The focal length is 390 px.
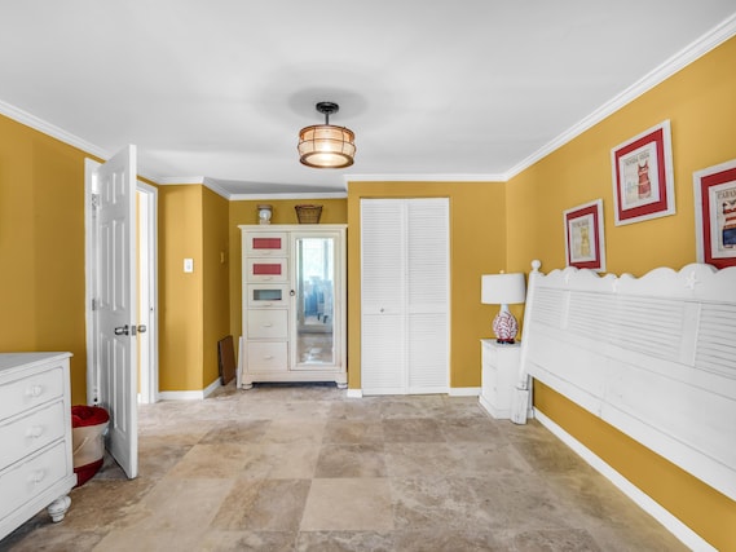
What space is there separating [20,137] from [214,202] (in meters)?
2.06

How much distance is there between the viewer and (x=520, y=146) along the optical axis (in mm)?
3196

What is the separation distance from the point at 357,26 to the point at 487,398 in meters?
3.23

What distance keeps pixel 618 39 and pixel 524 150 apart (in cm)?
159

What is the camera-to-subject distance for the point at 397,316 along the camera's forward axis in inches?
161

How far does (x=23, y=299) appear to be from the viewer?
7.85 ft

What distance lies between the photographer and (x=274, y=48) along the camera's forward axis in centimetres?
175

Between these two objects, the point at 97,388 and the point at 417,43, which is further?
the point at 97,388

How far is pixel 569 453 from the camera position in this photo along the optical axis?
9.21 feet

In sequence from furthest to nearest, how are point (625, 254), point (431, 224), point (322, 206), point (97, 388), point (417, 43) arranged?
point (322, 206) > point (431, 224) > point (97, 388) > point (625, 254) > point (417, 43)

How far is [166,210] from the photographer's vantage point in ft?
13.3

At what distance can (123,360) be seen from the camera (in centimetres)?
248

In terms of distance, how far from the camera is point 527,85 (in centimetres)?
215

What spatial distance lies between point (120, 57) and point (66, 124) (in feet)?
3.91

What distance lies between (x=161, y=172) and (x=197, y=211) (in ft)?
1.61

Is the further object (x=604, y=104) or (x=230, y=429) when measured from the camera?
(x=230, y=429)

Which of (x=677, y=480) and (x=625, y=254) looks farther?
(x=625, y=254)

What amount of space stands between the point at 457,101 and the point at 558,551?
2.40 metres

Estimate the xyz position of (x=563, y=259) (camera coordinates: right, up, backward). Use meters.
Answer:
(1.49, 0.13, -3.00)

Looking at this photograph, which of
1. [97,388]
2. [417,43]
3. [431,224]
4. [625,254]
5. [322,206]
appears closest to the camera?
[417,43]

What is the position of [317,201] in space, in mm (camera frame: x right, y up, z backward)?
(-639, 942, -4895)

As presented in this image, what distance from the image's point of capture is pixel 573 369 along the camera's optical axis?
2.58 metres

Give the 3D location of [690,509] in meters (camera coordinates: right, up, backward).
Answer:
(1.53, -1.12, -1.87)
